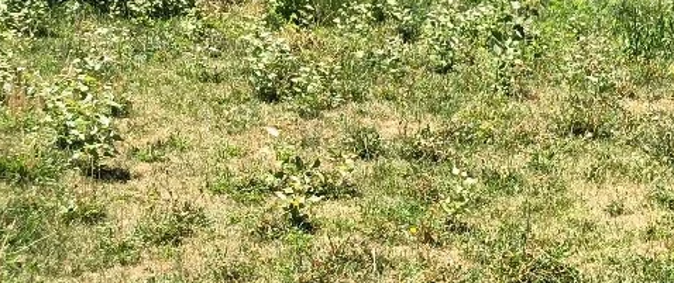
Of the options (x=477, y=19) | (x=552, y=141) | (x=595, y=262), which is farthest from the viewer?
(x=477, y=19)

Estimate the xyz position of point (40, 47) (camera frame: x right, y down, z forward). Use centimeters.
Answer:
(-184, -59, 928)

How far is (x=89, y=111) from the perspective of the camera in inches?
294

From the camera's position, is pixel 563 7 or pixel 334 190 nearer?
pixel 334 190

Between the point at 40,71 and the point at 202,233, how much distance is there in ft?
8.98

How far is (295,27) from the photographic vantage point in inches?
382

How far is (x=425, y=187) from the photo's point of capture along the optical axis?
6.87 metres

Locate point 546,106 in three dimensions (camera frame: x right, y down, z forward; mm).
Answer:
(1140, -192, 8098)

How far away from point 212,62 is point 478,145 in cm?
222

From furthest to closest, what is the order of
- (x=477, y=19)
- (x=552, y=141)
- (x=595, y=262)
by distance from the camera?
(x=477, y=19) → (x=552, y=141) → (x=595, y=262)

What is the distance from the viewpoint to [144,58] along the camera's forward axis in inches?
359

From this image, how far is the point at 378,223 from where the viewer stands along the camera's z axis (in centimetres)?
645

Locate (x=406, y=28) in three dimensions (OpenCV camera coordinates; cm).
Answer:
(45, -73, 967)

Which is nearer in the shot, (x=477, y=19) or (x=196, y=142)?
(x=196, y=142)

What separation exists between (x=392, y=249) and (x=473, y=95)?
7.82ft

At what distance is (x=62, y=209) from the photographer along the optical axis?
648cm

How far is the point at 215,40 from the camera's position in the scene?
9525 mm

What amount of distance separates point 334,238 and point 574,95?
2469 millimetres

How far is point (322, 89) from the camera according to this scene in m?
8.38

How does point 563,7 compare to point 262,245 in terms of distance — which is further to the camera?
point 563,7

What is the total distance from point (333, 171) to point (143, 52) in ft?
8.50

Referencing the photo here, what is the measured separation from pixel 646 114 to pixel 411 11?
2.46 m

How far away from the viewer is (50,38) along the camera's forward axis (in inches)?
374
